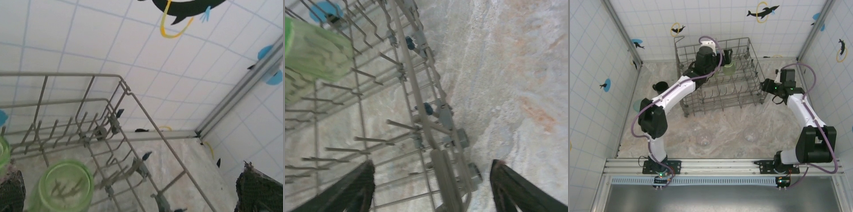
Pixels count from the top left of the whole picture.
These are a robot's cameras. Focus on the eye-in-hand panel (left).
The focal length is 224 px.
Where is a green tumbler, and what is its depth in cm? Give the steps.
Location: (62, 195)
Edges: (36, 184), (86, 210)
Apparent size = sqrt((86 - 36)^2 + (210 - 184)^2) = 56 px
True size: about 6.3 cm
Distance = focal length * true size / apparent size = 224 * 6.3 / 56 = 25.2 cm
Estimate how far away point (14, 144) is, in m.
0.422
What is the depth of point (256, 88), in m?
0.629
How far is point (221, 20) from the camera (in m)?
0.449
